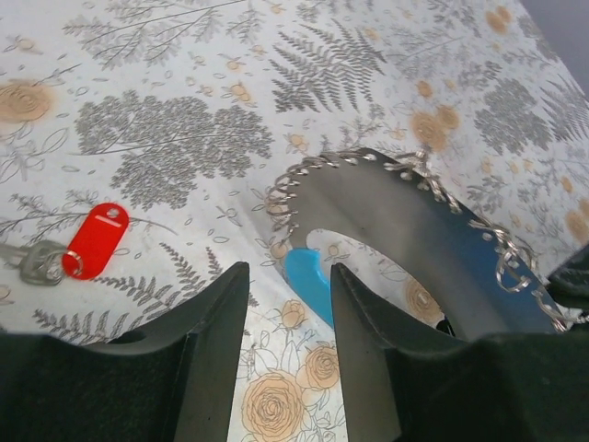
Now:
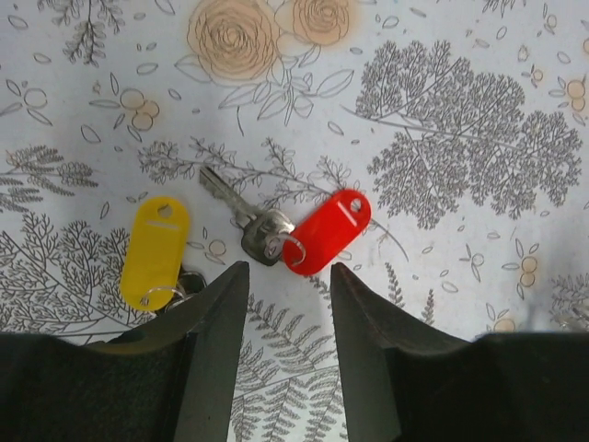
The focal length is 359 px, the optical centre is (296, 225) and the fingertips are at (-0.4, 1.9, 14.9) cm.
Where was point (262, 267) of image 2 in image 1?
[51, 288]
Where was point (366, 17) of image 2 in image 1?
[61, 93]
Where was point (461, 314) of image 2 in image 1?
[241, 254]
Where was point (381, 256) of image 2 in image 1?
[153, 240]
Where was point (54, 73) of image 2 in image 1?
out of view
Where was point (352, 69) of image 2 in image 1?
[66, 127]
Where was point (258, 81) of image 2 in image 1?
out of view
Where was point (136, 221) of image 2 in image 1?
out of view
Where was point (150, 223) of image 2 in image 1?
out of view
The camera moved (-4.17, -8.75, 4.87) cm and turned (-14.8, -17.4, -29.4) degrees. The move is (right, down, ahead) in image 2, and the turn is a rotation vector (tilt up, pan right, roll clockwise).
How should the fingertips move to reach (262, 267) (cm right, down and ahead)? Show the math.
In image 1: (51, 288)
Lens distortion: small
With the camera's turn undone = (51, 288) rotated by (14.8, 17.4, 29.4) degrees = (202, 107)
Disparity in y = 107 - 267 = -160 px
Pixels from centre = 107 - 225 = -118 px
Depth = (focal length * move down - pixels from centre * move ahead) / disparity = (359 * (-8.75) - (-118) * 4.87) / (-160) = (-3141.25 - (-574.66)) / (-160) = -2566.59 / (-160) = 16.0 cm
Right of the camera = (x - centre x) * depth / focal length = (262 - 296) * 16.0 / 359 = -1.5 cm
Down from the camera = (y - centre y) * depth / focal length = (267 - 225) * 16.0 / 359 = 1.9 cm
Offset = (right, down, depth) - fingertips = (-1.5, 1.9, 16.0) - (-0.4, 1.9, 14.9) = (-1.1, 0.0, 1.1) cm
Would the fingertips close on that exact spot? maybe
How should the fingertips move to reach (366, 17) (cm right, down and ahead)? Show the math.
In image 1: (61, 93)
Lens distortion: small
With the camera's turn undone = (61, 93) rotated by (14.8, 17.4, 29.4) degrees = (283, -82)
Disparity in y = -82 - 17 = -99 px
Pixels from centre = -82 - 225 = -307 px
Depth = (focal length * move down - pixels from centre * move ahead) / disparity = (359 * (-8.75) - (-307) * 4.87) / (-99) = (-3141.25 - (-1495.09)) / (-99) = -1646.16 / (-99) = 16.6 cm
Right of the camera = (x - centre x) * depth / focal length = (366 - 296) * 16.6 / 359 = 3.2 cm
Down from the camera = (y - centre y) * depth / focal length = (17 - 225) * 16.6 / 359 = -9.6 cm
Offset = (right, down, depth) - fingertips = (3.2, -9.6, 16.6) - (-0.4, 1.9, 14.9) = (3.6, -11.5, 1.7) cm
Would the fingertips close on that exact spot? no
